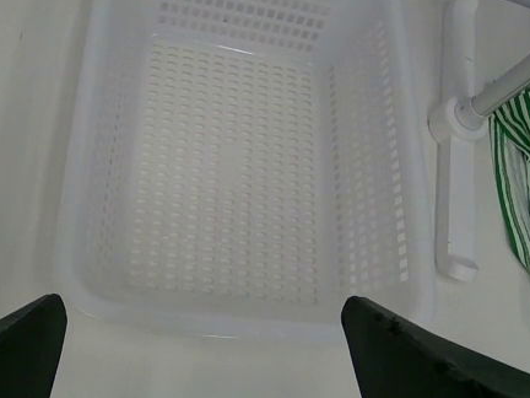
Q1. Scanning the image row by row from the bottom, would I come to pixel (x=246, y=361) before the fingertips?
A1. yes

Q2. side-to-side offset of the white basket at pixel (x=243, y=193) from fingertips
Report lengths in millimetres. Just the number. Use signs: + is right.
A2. 28

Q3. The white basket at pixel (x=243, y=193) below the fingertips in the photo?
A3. no

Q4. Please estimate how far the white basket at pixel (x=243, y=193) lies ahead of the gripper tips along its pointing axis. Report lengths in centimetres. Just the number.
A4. 24.6

